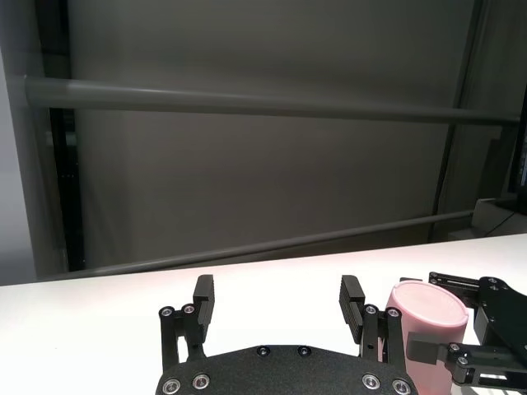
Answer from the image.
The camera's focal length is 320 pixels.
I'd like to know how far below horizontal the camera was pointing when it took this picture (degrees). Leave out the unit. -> 15
